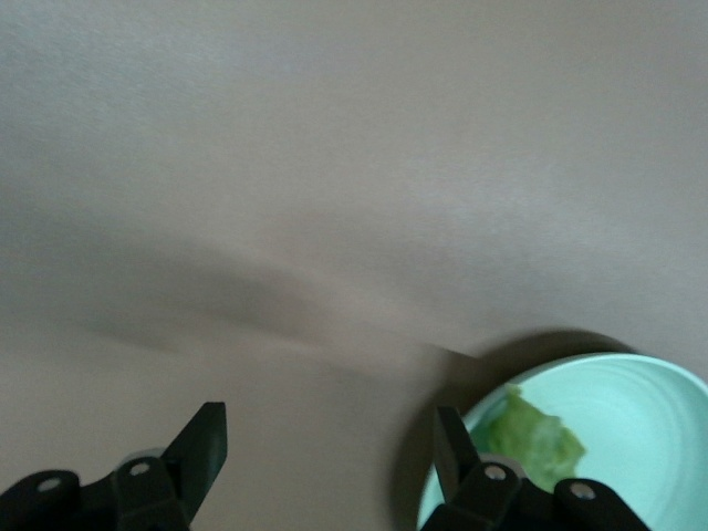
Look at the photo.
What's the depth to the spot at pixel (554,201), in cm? 22.3 cm.
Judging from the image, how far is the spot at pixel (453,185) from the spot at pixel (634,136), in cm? 10.1 cm.
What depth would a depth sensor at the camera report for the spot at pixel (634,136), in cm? 22.1 cm.
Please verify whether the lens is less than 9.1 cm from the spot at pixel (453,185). No.
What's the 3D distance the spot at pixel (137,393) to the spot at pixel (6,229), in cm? 9.5 cm.
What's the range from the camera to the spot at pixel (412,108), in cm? 20.2 cm.
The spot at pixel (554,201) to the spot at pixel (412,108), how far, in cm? 9.0 cm.
